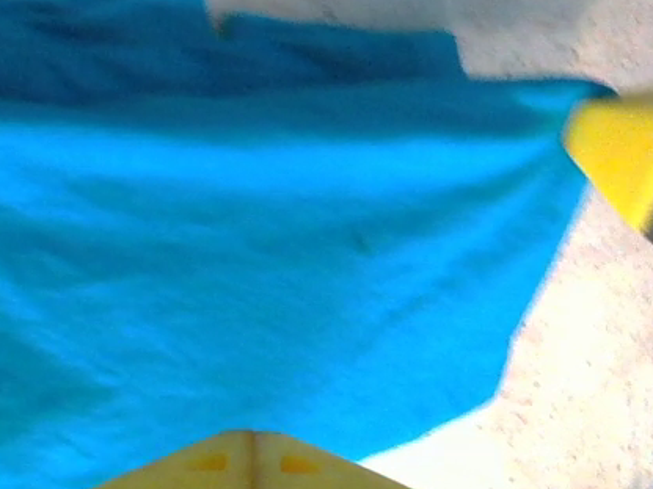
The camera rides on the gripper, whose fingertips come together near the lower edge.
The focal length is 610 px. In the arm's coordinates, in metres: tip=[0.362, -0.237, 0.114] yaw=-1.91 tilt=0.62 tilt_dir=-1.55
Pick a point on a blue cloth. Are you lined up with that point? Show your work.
Blue cloth: pixel (71, 235)
Spot straight below the gripper: (92, 317)
Gap right in the image ≈ -0.003 m
Gap up in the image ≈ 0.021 m
Image right, in the arm's axes = (cos(yaw), sin(yaw)) = (cos(-1.91), sin(-1.91)) = (-0.333, -0.943)
Image up, in the arm's axes = (-sin(yaw), cos(yaw)) = (0.943, -0.333)
Move = gap right * image right + gap up * image up = -0.003 * (-0.333, -0.943) + 0.021 * (0.943, -0.333) = (0.021, -0.004) m
New position = tip + move = (0.362, -0.237) + (0.021, -0.004) = (0.383, -0.241) m
Length of the move = sqrt(0.021^2 + (-0.004)^2) = 0.021 m
Lined up (within 0.02 m)? 0.021 >= 0.02, so no
